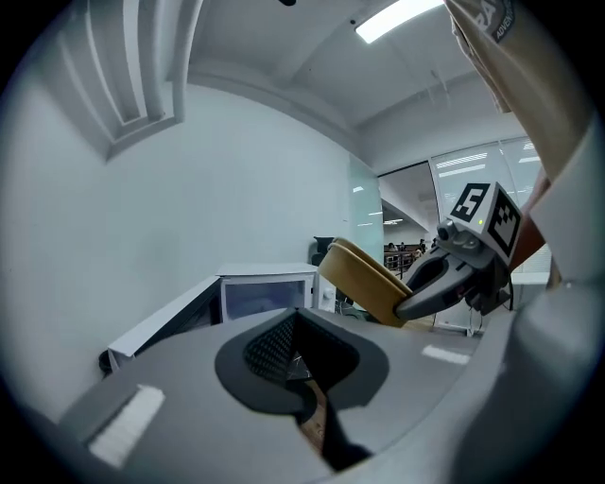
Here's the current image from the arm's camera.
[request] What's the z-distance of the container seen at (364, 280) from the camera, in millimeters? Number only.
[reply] 162
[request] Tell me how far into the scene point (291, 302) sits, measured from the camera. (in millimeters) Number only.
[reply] 569
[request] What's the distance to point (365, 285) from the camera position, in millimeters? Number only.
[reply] 162
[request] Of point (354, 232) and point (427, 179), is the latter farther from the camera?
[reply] Yes.
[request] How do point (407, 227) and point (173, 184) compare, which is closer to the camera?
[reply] point (173, 184)
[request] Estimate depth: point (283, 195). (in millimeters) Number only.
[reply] 1243
